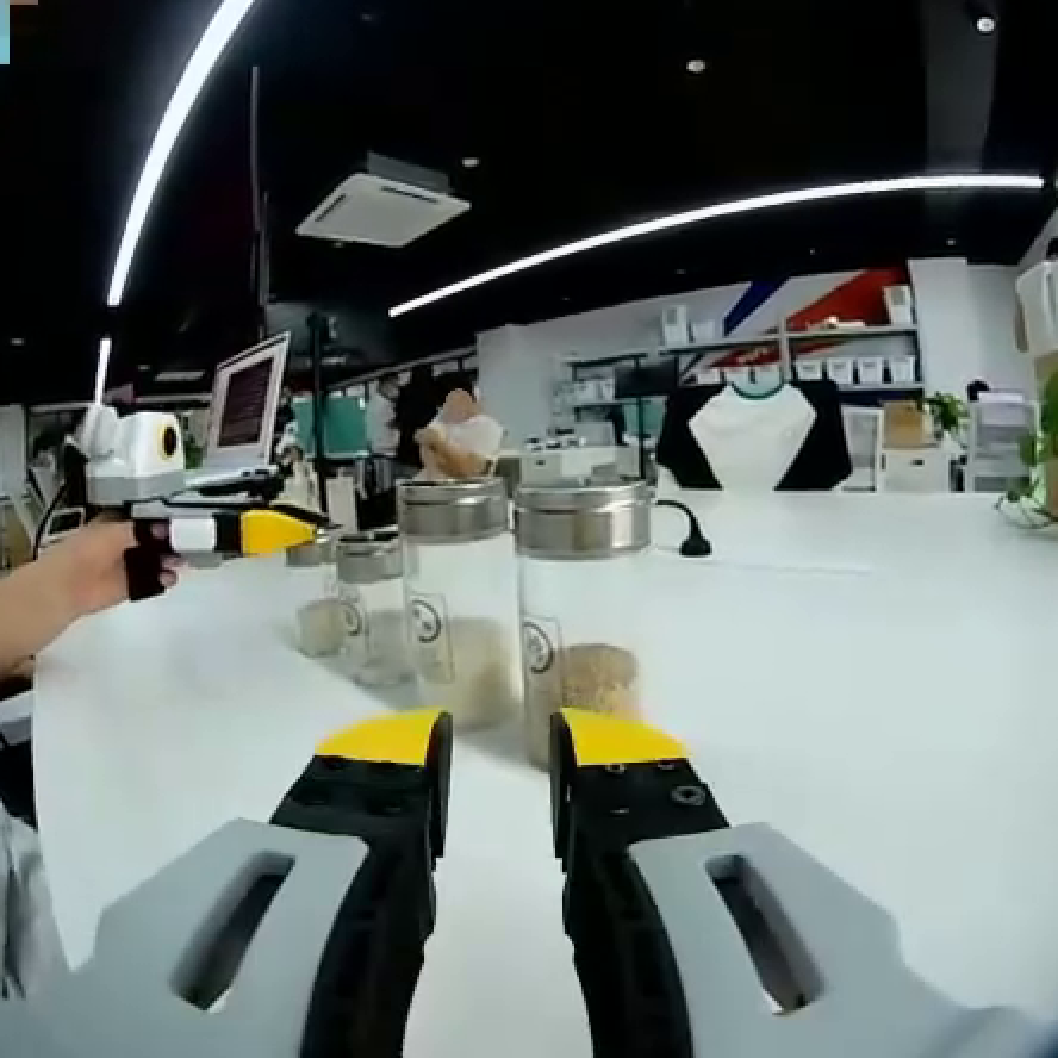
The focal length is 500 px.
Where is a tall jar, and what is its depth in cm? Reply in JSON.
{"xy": [582, 534], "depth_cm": 17.9}
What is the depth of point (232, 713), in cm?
24.1
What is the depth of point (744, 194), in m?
3.124
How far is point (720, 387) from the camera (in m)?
1.181
